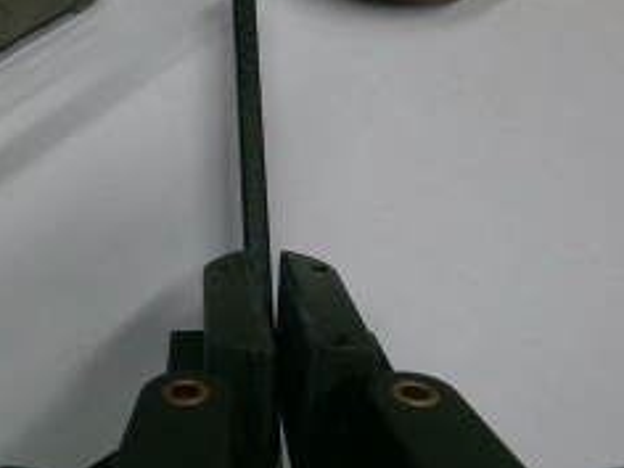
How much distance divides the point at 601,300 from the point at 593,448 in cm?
3.7

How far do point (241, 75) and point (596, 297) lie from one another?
0.102 meters

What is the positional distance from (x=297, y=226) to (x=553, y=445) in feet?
0.239

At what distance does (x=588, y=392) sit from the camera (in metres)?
0.137

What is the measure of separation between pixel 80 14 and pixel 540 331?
5.72 inches

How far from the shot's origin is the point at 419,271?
142mm

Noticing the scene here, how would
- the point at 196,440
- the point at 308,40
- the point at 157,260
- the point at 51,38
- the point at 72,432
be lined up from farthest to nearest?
the point at 308,40
the point at 51,38
the point at 157,260
the point at 72,432
the point at 196,440

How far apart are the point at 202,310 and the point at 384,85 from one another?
0.085 meters

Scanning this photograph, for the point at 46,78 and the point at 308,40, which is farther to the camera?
the point at 308,40

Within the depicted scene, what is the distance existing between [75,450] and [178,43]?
11.1cm

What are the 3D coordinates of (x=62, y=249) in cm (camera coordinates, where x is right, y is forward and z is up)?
(-5.7, 12.3, -0.3)

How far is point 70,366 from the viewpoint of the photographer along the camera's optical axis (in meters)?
0.111

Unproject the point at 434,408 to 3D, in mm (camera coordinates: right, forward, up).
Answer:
(14, 71, -21)

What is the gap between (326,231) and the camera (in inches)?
5.57

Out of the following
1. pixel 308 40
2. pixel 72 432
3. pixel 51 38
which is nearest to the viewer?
pixel 72 432

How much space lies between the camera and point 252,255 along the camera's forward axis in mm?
111

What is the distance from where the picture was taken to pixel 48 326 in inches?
4.49

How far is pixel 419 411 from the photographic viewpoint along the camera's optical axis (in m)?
0.070

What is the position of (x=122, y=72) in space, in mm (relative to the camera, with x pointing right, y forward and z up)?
(-51, 150, 43)

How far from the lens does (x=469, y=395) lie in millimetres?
130

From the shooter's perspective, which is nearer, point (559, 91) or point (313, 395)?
point (313, 395)

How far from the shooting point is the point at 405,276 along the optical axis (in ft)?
0.461

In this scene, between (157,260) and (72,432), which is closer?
(72,432)
